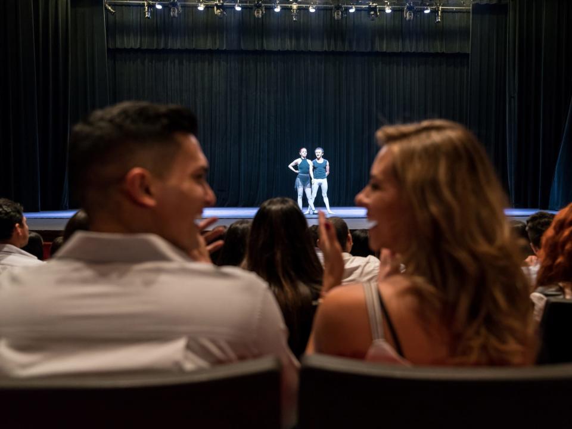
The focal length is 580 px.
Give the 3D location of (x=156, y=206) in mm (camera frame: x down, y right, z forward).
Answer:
(-13, -207, 926)

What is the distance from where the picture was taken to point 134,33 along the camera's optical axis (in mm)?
11062

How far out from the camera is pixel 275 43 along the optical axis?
1135 centimetres

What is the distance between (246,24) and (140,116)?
10854mm

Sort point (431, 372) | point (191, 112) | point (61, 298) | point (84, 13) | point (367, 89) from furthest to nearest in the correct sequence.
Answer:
point (367, 89) > point (84, 13) > point (191, 112) > point (61, 298) > point (431, 372)

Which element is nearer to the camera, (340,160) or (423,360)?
(423,360)

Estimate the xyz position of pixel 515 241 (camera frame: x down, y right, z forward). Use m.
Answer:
(0.04, 0.37, 0.94)

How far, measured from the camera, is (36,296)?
33.3 inches

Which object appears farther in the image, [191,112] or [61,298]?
[191,112]

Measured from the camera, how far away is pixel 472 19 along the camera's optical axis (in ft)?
36.1

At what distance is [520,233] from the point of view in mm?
3447

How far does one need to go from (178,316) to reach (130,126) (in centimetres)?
34

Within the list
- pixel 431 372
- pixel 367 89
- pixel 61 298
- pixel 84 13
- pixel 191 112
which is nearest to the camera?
pixel 431 372

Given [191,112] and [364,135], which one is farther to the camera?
[364,135]

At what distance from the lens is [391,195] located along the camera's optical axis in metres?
0.97

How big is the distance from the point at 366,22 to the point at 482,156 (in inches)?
437

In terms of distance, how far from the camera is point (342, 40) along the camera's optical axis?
11484mm

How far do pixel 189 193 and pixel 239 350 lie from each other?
274mm

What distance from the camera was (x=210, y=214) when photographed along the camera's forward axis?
9.87m

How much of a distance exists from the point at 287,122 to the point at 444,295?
11.5 meters

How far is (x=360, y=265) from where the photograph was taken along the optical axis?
95.9 inches

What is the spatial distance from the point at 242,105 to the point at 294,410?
1151 centimetres

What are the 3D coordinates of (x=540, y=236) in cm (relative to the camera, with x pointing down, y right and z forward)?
(10, 122, 278)
